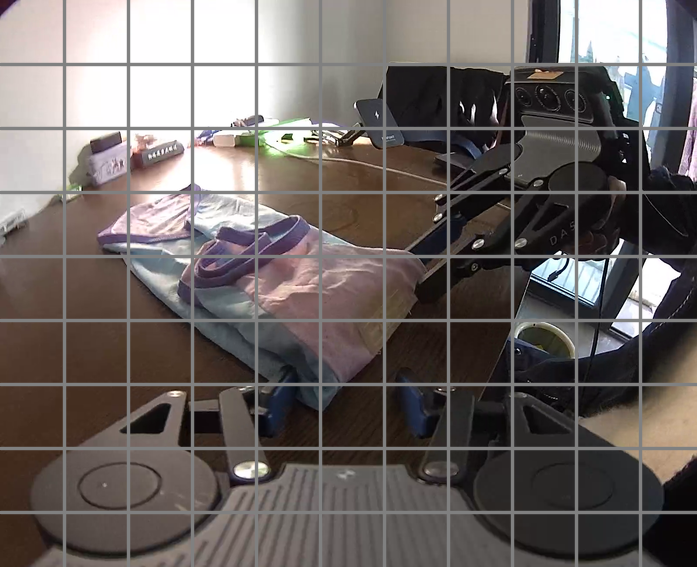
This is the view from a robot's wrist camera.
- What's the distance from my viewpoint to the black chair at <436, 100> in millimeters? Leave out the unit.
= 817
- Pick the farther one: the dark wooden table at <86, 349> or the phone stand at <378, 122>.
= phone stand
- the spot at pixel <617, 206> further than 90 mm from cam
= Yep.
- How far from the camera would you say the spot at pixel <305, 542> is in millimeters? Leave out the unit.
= 40
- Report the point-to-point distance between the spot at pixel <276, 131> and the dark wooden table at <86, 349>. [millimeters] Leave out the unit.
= 565
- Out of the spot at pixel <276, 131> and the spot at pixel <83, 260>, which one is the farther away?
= spot at pixel <276, 131>
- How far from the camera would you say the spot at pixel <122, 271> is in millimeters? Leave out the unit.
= 252
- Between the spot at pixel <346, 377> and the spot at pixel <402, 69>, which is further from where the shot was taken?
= spot at pixel <402, 69>
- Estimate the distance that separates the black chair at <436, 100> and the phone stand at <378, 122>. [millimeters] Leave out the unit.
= 521
